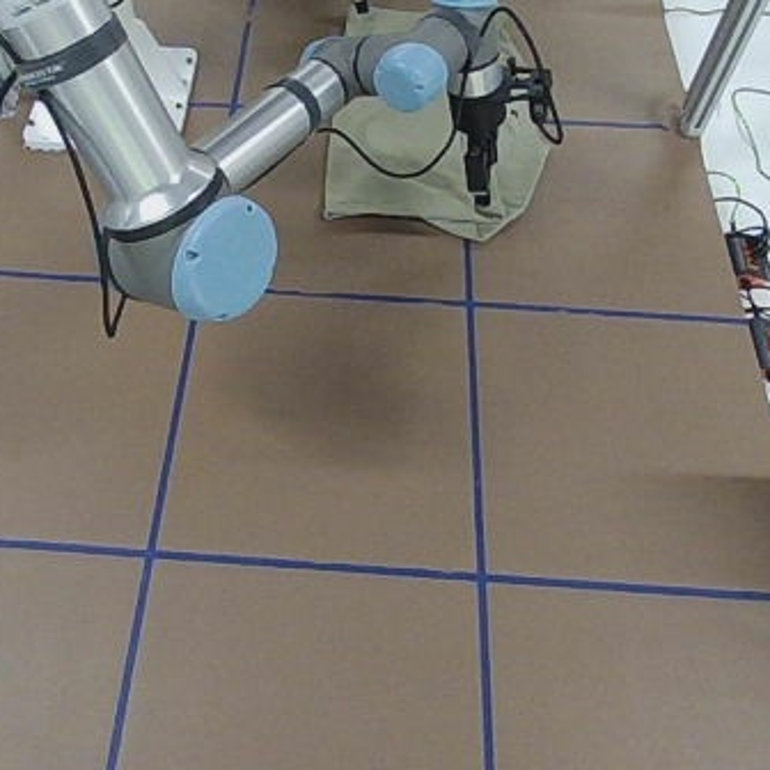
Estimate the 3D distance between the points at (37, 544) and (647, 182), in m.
1.077
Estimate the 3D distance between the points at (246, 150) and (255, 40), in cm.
71.1
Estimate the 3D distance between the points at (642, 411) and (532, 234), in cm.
32.9
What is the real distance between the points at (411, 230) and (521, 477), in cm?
42.9
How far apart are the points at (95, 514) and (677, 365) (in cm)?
81.0
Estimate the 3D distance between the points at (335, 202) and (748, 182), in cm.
78.2
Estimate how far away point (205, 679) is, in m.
0.943
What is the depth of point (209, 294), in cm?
75.4
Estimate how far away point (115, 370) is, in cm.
117.2
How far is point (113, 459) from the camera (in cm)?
109.6
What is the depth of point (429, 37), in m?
0.981
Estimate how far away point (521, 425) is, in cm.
112.5
